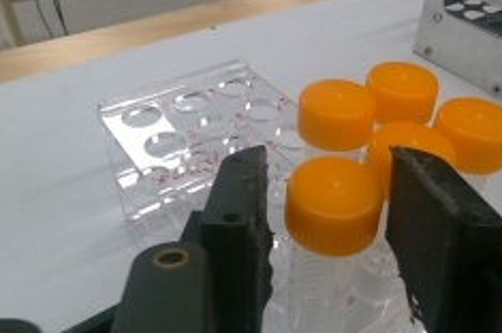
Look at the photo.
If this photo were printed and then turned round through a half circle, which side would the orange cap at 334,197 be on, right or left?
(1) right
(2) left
2
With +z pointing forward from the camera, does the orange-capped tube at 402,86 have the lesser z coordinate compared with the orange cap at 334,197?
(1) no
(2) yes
1
